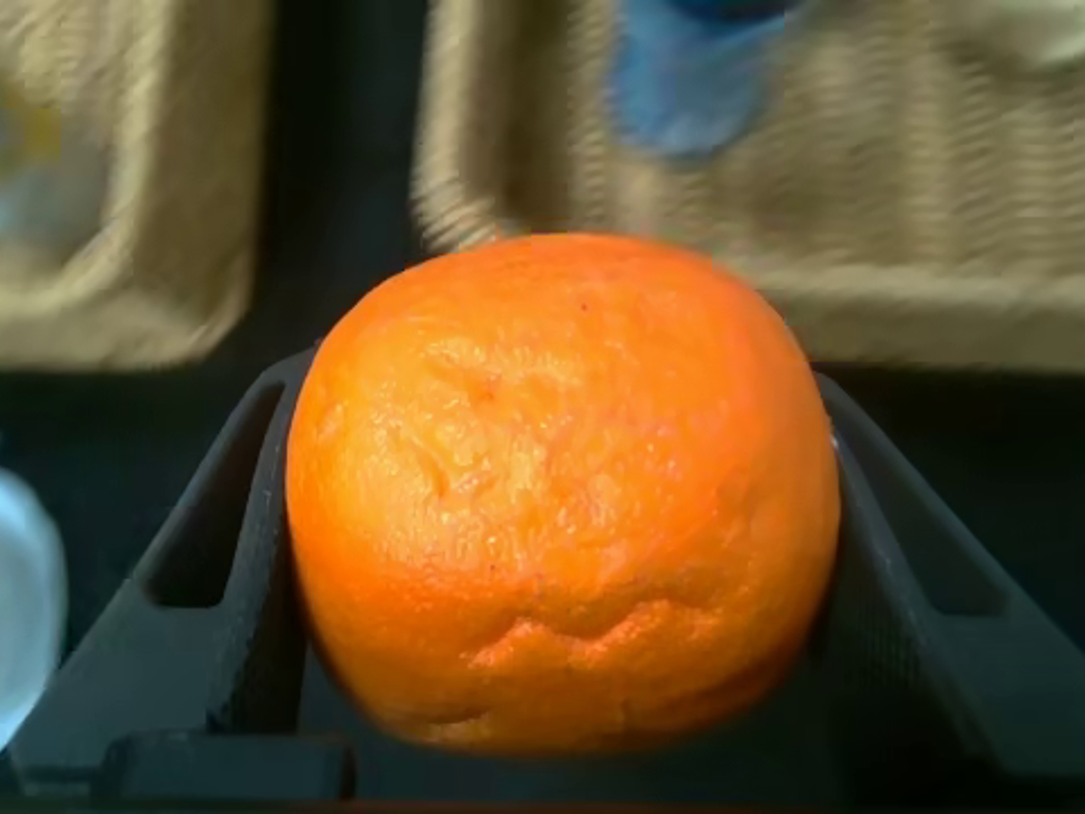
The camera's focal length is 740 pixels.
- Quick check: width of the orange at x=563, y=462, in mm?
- 62 mm
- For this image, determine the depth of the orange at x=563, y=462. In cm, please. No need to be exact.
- 7 cm
